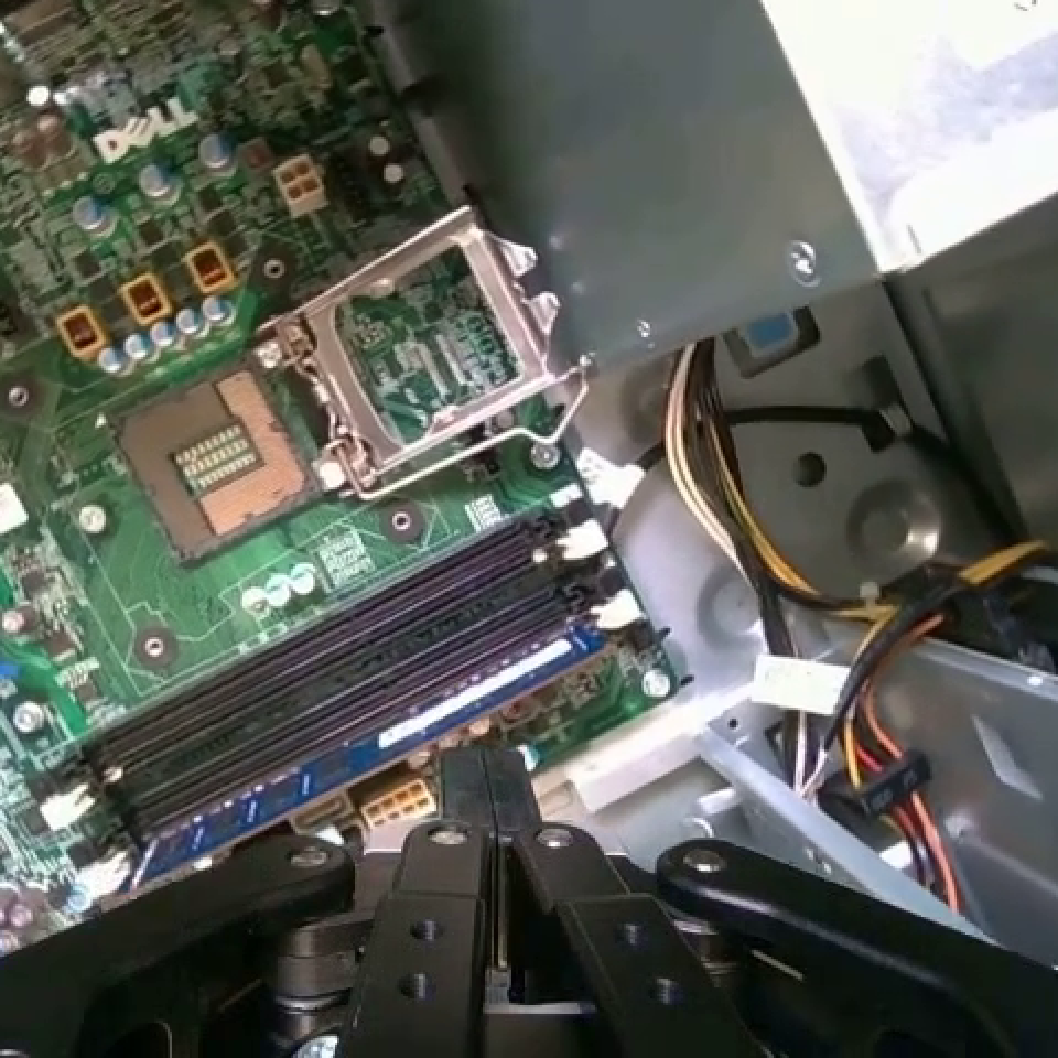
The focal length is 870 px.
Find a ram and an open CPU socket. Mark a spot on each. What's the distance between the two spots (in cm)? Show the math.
Ram: pixel (373, 739), depth ≈ 22.2 cm
Open CPU socket: pixel (225, 450), depth ≈ 23.1 cm
Difference in the image plane ≈ 8.4 cm
Depth difference = 23.1 - 22.2 = 0.9 cm
Straight-line distance = sqrt(difference in the image plane^2 + depth difference^2) = sqrt(8.4^2 + 0.9^2) = 8.4 cm
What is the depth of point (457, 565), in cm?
23.4
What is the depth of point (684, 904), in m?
0.10
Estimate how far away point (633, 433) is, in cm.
24.9
